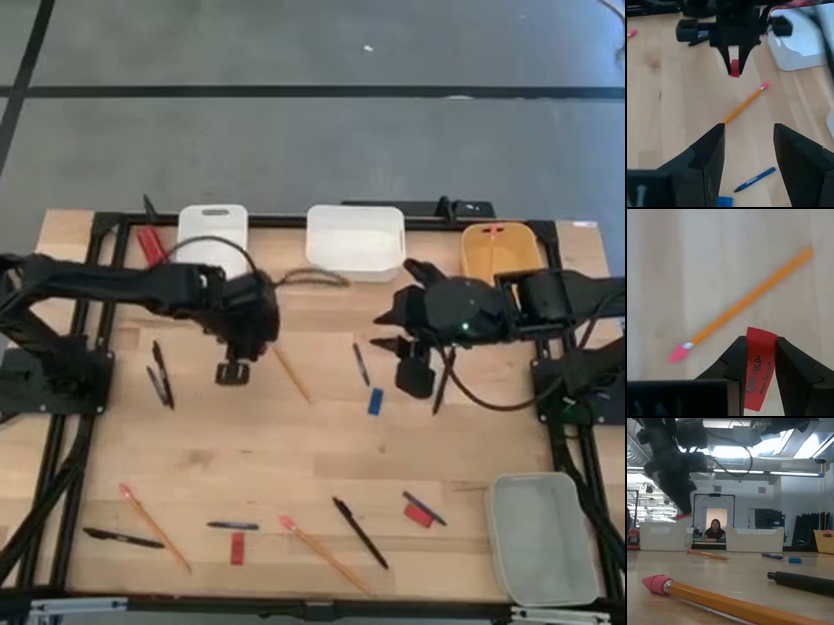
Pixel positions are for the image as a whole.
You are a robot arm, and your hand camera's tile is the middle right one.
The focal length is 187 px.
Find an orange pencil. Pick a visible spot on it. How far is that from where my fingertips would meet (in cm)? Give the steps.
Where the fingertips would meet: at (763, 346), depth: about 11.0 cm
Orange pencil: at (745, 303), depth: about 19.7 cm
Forward = object depth - fingertip depth = 19.7 - 11.0 = 8.7 cm
Right of the fingertips: about -1.2 cm
Down from the fingertips: about -3.0 cm
Distance = sqrt(forward^2 + right^2 + down^2) = sqrt(8.7^2 + (-1.2)^2 + (-3.0)^2) = 9.3 cm
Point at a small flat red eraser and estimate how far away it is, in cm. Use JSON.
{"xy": [761, 364], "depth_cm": 10.5}
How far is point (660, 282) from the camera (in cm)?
20.0
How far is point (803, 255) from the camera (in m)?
0.199
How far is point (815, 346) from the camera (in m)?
0.195
